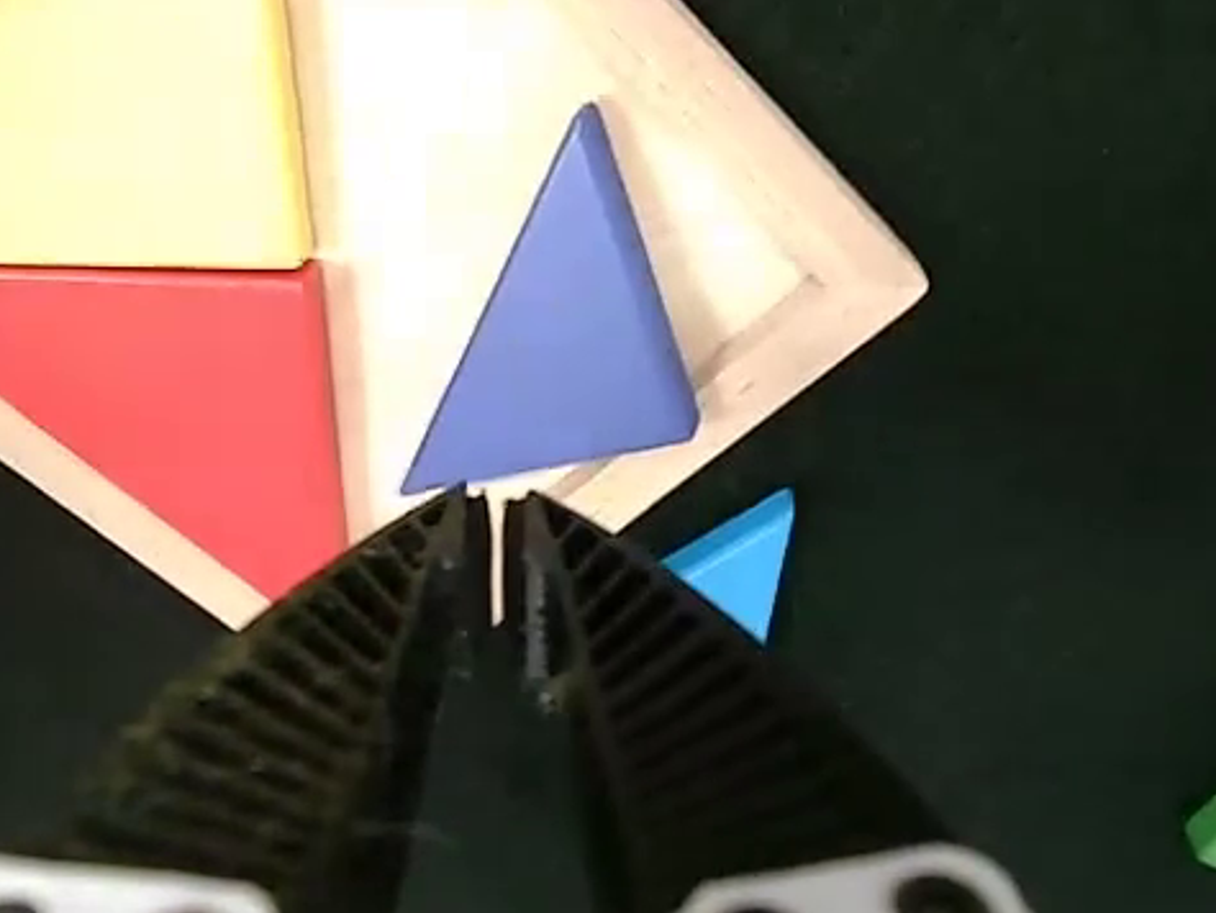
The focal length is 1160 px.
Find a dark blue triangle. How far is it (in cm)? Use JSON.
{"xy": [568, 319], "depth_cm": 16.5}
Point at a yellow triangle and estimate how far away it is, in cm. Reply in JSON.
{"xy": [106, 78], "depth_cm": 15.3}
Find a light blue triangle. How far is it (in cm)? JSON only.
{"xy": [742, 562], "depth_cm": 18.2}
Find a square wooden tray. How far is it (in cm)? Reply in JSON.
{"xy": [442, 39], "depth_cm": 15.1}
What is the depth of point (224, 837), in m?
0.082
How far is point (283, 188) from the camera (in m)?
0.160
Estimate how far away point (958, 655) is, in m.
0.200
